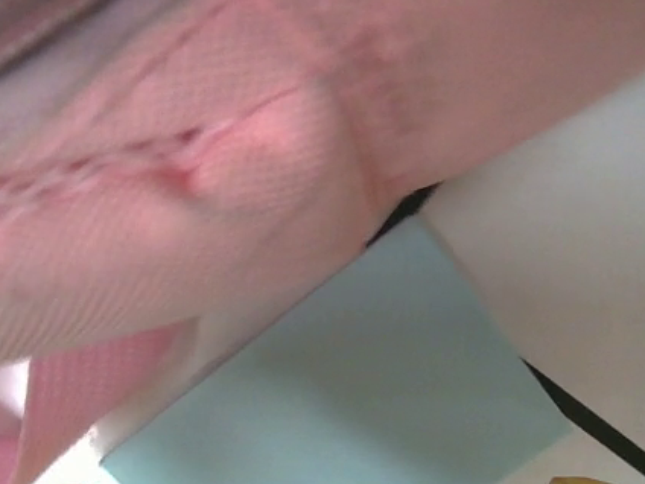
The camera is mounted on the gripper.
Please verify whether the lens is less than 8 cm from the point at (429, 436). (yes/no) No
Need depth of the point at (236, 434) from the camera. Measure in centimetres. 11.5 cm
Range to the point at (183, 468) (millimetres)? 115 mm
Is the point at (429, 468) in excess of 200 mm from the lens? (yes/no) No
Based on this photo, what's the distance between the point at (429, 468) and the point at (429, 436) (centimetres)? 0.7 cm
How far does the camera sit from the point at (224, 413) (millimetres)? 114 mm
